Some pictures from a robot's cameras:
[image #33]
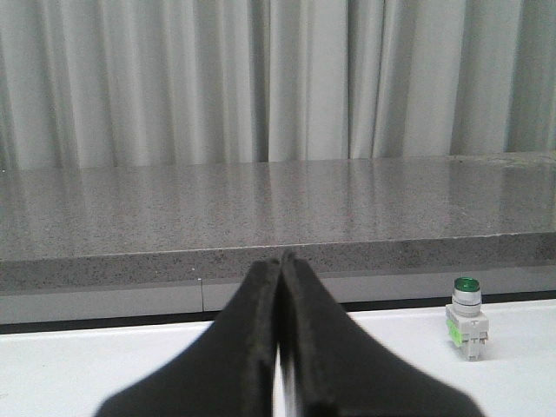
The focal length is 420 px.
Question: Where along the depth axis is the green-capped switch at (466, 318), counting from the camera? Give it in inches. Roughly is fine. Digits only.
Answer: 17

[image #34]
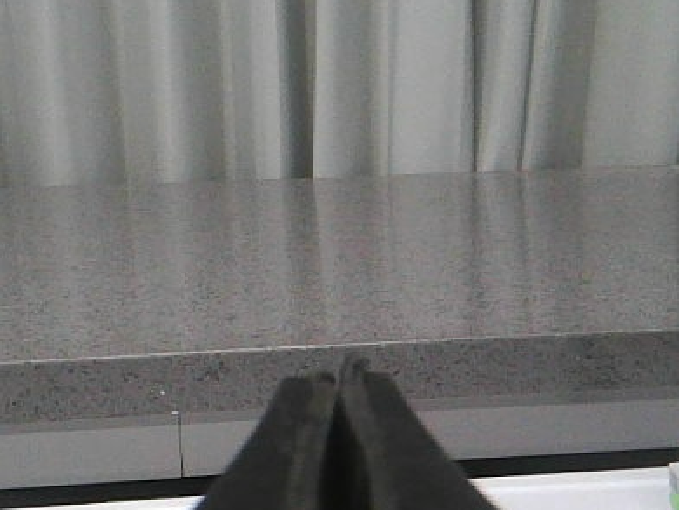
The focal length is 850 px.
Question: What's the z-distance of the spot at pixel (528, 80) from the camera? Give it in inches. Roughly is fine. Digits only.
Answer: 45

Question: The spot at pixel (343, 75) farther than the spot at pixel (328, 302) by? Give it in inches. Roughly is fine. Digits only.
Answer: 20

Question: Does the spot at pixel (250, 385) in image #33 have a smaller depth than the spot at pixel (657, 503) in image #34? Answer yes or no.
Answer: Yes

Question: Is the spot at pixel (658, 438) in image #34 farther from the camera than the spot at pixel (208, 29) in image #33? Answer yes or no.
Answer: No

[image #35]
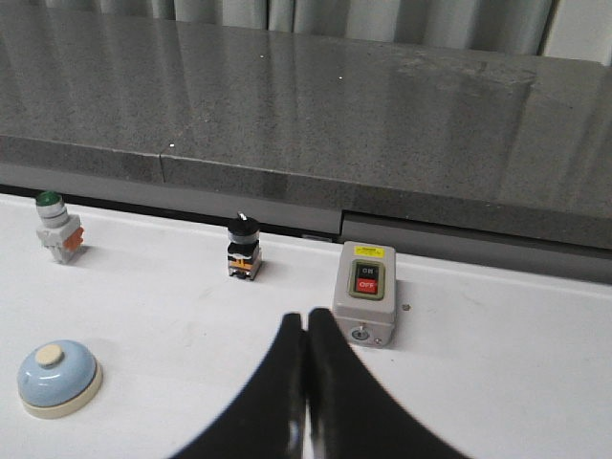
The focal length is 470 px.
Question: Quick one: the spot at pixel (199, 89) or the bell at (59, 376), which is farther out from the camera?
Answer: spot at pixel (199, 89)

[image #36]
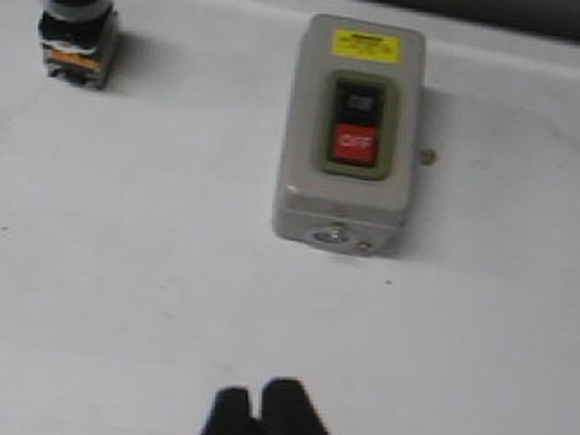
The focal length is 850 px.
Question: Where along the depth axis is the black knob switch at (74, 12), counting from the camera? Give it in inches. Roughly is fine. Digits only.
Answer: 15

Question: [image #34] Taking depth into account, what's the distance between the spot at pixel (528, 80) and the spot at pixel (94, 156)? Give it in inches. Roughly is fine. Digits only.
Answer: 23

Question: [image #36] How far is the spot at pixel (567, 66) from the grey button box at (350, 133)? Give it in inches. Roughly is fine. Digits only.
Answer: 7

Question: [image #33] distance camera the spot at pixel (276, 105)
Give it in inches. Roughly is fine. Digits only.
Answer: 44

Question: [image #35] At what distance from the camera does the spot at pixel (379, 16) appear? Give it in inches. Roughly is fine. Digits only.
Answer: 42

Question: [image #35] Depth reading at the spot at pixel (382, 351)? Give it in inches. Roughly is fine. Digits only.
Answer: 18

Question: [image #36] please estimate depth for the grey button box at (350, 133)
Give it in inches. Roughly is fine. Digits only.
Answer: 15

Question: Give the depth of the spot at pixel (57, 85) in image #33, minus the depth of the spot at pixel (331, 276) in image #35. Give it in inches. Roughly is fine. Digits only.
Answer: 22

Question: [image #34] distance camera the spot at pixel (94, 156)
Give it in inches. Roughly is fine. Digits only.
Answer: 45

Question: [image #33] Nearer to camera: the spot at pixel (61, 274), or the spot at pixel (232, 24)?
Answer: spot at pixel (61, 274)

